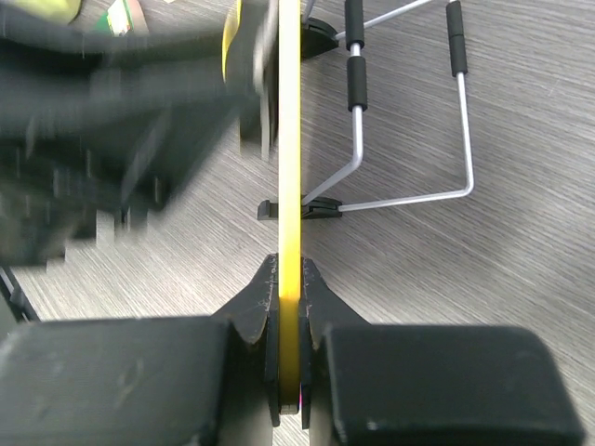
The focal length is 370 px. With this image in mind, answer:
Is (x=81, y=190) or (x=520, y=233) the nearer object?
(x=81, y=190)

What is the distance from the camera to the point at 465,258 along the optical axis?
252 millimetres

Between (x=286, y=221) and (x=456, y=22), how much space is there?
0.248m

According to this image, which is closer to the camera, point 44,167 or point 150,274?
point 44,167

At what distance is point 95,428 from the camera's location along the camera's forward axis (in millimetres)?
34

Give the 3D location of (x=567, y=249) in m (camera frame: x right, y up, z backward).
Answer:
(0.168, -0.017, -0.225)

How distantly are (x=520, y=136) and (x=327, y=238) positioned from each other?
0.157 meters

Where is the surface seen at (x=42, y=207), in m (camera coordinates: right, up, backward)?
(-0.106, 0.006, -0.149)

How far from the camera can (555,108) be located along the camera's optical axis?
237 mm

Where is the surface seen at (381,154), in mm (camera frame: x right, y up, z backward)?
(66, 54, -292)

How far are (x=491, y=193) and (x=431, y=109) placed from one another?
78 millimetres

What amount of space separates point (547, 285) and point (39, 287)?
598mm

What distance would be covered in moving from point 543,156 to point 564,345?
0.392 ft

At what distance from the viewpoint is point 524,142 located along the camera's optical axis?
0.243 meters

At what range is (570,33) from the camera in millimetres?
238

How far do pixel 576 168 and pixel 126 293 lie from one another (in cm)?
43.7

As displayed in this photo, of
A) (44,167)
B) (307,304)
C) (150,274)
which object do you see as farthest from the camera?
(150,274)

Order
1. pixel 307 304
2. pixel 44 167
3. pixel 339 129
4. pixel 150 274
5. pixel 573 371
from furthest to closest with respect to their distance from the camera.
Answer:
pixel 150 274, pixel 339 129, pixel 573 371, pixel 44 167, pixel 307 304

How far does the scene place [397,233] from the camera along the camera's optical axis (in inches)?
10.93

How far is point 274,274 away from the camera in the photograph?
122mm

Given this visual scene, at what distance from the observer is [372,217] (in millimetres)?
289

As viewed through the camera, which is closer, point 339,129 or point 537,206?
point 537,206

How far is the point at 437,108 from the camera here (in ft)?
0.900
